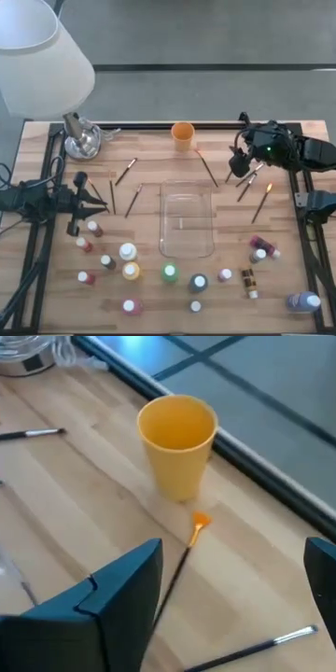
For the fingertips to be even with the orange-tipped brush near (179, 565), the arm must advance 19.4 cm.
In the left-right direction, the orange-tipped brush near (179, 565) is displaced from the claw by 4.7 cm left.
According to the wrist camera, the orange-tipped brush near (179, 565) sits relative to the claw's center line at 12.8 cm down.
